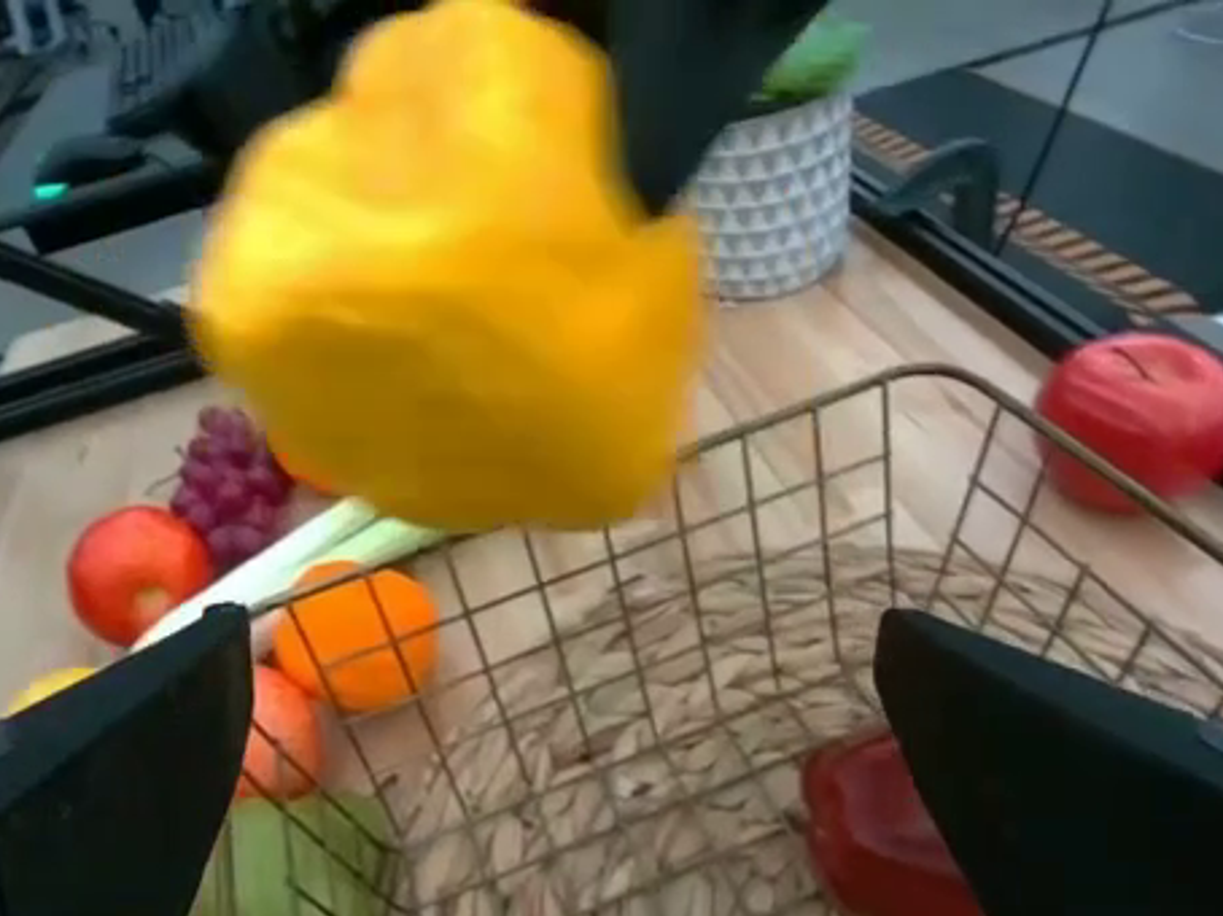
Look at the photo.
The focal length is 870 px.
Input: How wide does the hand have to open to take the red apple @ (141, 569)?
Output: ~69 mm
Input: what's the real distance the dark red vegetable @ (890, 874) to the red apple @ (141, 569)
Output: ~357 mm
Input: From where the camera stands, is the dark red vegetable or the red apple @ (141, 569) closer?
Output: The dark red vegetable
